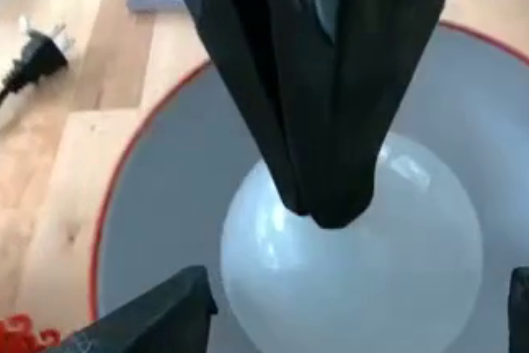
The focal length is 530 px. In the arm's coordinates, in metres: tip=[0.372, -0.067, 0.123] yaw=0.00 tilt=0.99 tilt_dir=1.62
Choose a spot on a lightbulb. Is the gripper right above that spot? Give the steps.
Lightbulb: pixel (350, 296)
Where the gripper would land: (361, 292)
Error right in the image ≈ -0.002 m
Error up in the image ≈ -0.003 m
Image right, in the arm's axes = (cos(yaw), sin(yaw)) = (cos(0.00), sin(0.00)) = (1.000, 0.000)
Image up, in the arm's axes = (-sin(yaw), cos(yaw)) = (0.000, 1.000)
Move = error right · image right + error up · image up = -0.002 · (1.000, 0.000) + (-0.003) · (0.000, 1.000) = (-0.002, -0.003) m
Goal = tip + move = (0.372, -0.067) + (-0.002, -0.003) = (0.370, -0.070) m
Length of the move = √((-0.002)² + (-0.003)²) = 0.004 m
Lined up (within 0.02 m)? 0.004 < 0.02, so yes
